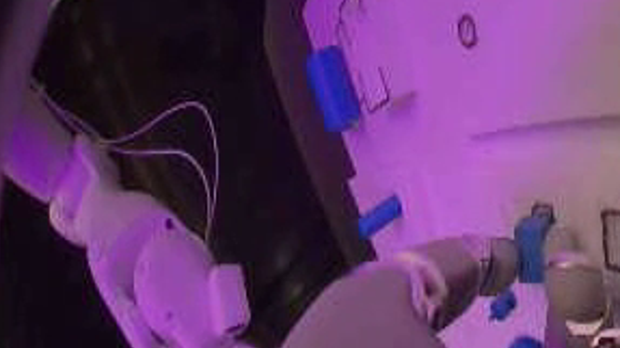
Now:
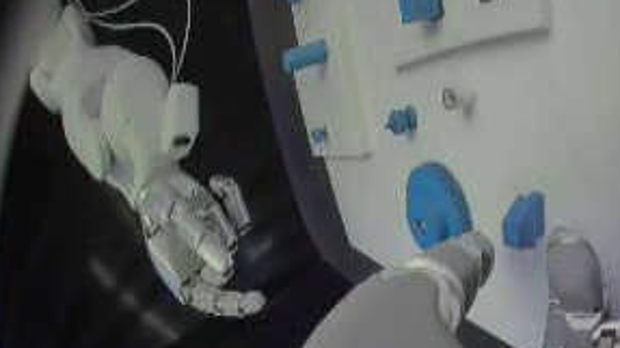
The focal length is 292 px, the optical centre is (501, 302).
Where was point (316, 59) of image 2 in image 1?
[390, 218]
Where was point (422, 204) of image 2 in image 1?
out of view
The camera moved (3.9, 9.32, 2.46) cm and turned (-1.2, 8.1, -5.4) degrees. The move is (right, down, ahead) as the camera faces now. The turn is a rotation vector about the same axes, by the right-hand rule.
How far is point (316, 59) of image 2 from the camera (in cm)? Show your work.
Same point in image 1: (390, 218)
Lens distortion: too large to triangulate
Estimated depth ≈ 18.4 cm
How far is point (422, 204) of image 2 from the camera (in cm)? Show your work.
Same point in image 1: out of view, so can't triangulate
Estimated depth ≈ 18.6 cm
